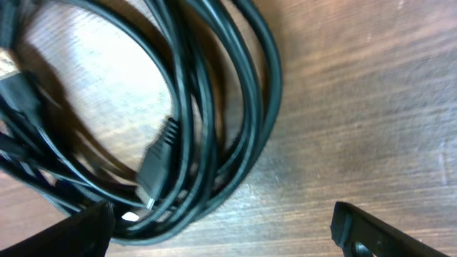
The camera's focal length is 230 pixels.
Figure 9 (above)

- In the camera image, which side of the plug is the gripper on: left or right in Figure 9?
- right
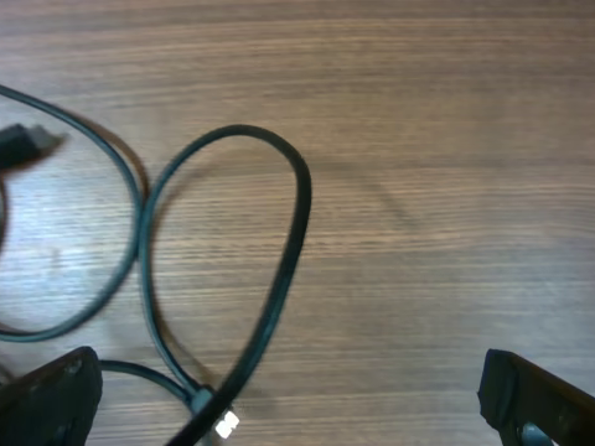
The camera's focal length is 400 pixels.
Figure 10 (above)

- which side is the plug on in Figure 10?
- left
